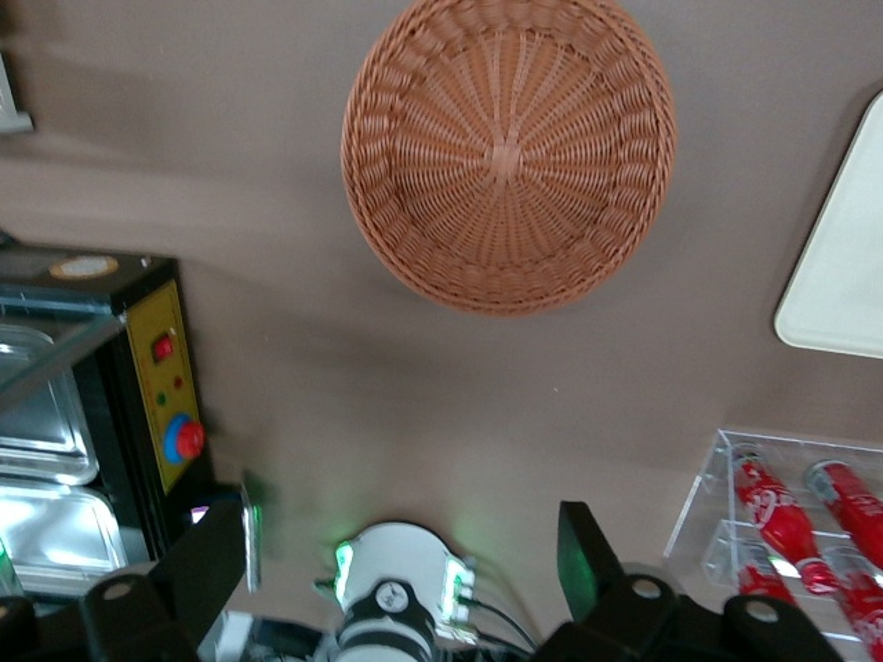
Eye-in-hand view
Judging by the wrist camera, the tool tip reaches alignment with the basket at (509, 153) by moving up.
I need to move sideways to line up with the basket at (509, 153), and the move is eight centimetres to the right.
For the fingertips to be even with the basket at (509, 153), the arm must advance thirty-eight centimetres.
